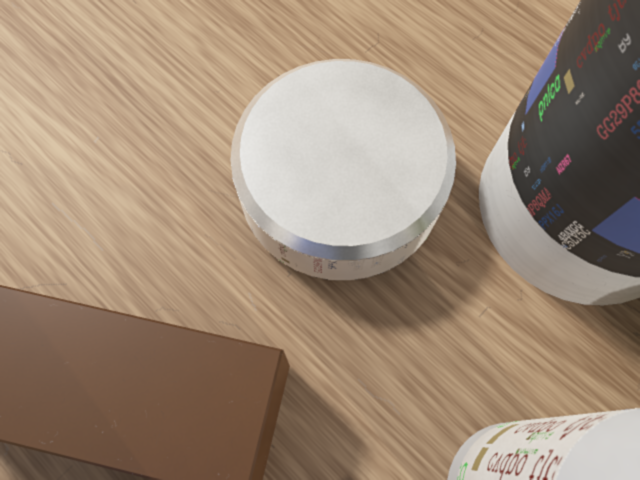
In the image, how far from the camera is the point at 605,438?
10.9cm

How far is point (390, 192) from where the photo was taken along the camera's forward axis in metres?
0.21

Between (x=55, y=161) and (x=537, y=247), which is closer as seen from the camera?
(x=537, y=247)

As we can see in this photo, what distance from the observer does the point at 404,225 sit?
20.3cm

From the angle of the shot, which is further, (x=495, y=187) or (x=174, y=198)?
(x=174, y=198)

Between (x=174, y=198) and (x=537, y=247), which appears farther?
(x=174, y=198)

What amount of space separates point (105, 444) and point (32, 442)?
22mm

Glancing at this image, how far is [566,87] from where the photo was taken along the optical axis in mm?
157

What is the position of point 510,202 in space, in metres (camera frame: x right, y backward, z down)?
(0.070, -0.210, -0.014)

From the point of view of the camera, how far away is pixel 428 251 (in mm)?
236

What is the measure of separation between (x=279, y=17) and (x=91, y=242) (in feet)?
0.45

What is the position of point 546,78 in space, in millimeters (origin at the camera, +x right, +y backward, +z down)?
(68, -173, -49)

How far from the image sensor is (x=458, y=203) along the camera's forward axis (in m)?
0.24

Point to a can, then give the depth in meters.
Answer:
(342, 168), 0.210 meters

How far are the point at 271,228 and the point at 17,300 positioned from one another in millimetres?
86

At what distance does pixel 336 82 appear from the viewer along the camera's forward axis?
222mm

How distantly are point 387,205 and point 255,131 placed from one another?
0.187 ft

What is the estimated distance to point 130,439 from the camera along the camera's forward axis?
172mm
